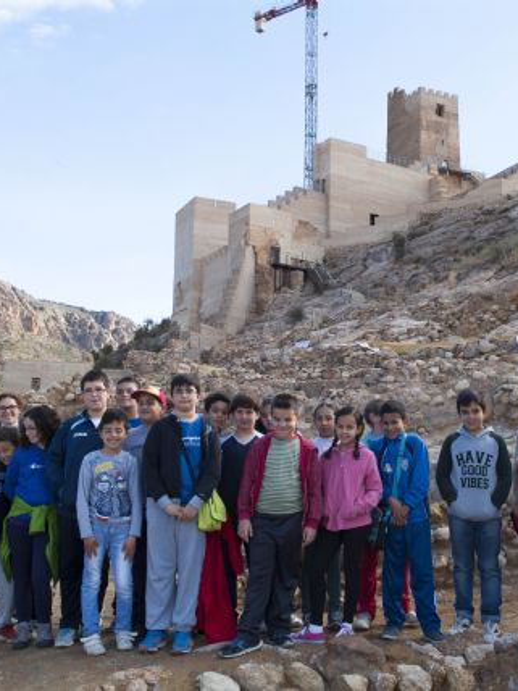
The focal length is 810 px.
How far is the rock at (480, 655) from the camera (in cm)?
444.5
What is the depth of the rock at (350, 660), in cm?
429.7
